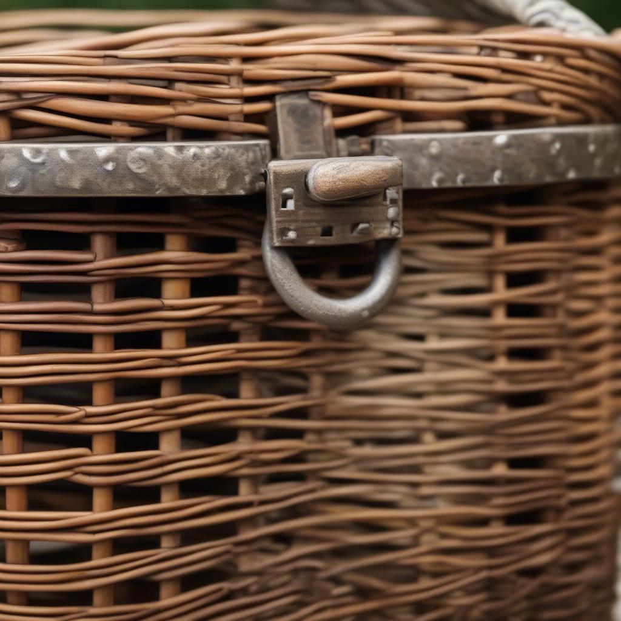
- Which object is bigger overall: the latch plate or the metal latch at (329, 211)?
- The metal latch
- Does a 93 millimetres opening suffice to grasp the metal ring across its width?
- Yes
- Could a parallel gripper set to 100 millimetres close around the metal latch at (329, 211)?
- Yes
- What is the direct line distance between the metal latch at (329, 211) and the metal ring at (331, 305), in mm? A rough figure will do. Don't use digits.
- Thirty-nine millimetres
